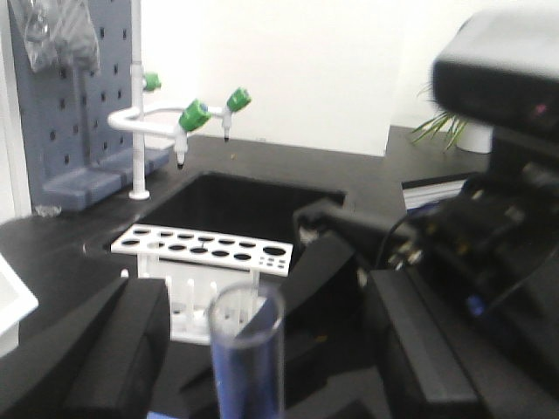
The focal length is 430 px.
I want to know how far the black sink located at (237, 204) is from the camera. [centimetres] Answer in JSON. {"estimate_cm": 116.8}
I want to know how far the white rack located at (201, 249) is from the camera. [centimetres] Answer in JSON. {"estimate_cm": 54.8}
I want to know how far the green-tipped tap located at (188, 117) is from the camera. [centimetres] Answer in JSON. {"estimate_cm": 74.0}
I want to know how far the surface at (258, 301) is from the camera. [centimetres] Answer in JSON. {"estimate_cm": 14.3}
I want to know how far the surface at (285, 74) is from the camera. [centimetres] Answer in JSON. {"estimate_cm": 147.4}
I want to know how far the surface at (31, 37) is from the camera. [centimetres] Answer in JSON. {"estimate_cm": 70.1}
